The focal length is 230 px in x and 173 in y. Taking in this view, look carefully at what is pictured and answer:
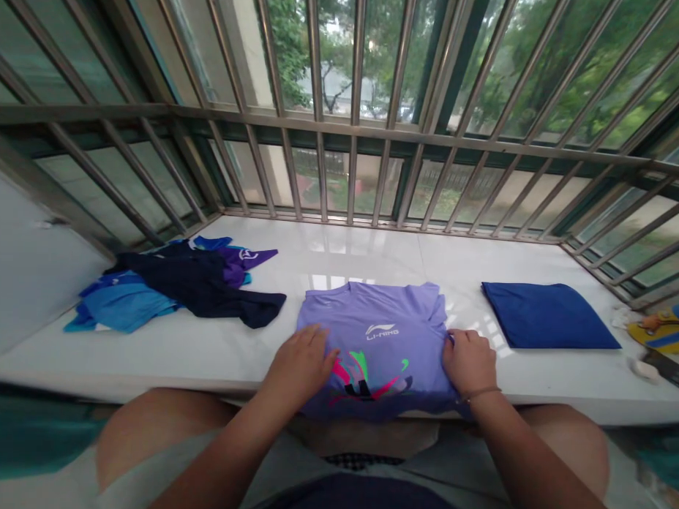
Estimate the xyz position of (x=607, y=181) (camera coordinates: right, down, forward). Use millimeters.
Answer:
(910, -329, 610)

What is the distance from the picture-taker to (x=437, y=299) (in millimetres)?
582

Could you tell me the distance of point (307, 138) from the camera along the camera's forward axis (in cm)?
72.4

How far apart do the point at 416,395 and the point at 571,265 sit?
884 mm

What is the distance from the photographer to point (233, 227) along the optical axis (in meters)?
1.058

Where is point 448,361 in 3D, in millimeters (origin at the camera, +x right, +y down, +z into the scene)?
(223, 288, 434)

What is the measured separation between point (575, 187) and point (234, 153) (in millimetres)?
2362

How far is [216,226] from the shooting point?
1066mm

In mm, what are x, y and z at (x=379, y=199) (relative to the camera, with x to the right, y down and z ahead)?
(153, -269, 824)

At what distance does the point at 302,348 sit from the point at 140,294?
0.389 meters

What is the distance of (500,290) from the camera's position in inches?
22.37

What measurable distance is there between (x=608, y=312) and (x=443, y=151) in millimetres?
805

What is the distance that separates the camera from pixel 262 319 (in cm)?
55.3

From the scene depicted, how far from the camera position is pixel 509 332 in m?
0.489

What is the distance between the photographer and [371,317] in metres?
0.552

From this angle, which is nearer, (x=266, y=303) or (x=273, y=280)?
(x=266, y=303)

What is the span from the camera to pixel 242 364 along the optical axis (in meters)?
0.495

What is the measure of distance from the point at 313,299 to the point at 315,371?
23.8 centimetres

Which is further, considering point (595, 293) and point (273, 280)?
point (273, 280)

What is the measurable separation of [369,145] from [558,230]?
0.915m
